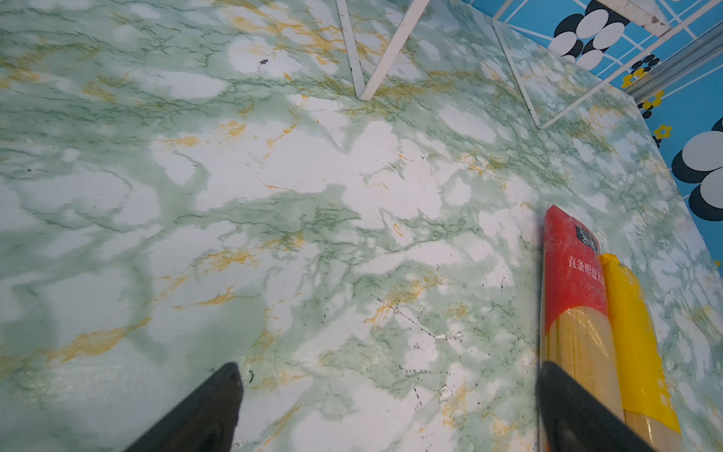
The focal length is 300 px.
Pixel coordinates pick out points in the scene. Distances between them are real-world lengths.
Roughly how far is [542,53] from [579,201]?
29.2 cm

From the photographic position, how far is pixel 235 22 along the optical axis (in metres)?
0.262

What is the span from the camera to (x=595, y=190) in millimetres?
410

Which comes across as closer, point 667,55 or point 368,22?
point 368,22

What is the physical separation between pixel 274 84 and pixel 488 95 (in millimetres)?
280

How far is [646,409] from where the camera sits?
25.3 cm

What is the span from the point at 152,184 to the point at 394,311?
0.588 ft

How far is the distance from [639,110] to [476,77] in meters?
0.526

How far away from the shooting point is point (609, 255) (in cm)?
32.5

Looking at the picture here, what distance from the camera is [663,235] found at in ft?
1.470

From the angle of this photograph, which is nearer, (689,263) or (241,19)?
(241,19)

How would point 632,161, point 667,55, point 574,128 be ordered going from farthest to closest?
point 667,55, point 632,161, point 574,128

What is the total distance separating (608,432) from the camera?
0.214 ft

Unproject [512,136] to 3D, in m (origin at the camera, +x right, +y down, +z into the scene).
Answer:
(0.198, -0.110, 0.373)

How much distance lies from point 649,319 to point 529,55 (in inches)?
16.17

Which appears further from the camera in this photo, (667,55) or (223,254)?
(667,55)

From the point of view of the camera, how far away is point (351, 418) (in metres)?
0.196

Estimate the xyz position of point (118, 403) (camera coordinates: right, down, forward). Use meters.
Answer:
(-0.115, 0.078, 0.162)

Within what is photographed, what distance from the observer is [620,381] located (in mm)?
267

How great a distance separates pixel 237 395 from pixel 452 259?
0.206 m

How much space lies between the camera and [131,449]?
0.068 meters

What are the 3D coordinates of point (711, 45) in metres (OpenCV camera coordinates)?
(0.712, -0.342, 0.525)

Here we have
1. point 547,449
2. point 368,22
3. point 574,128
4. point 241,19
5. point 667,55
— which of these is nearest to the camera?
point 547,449
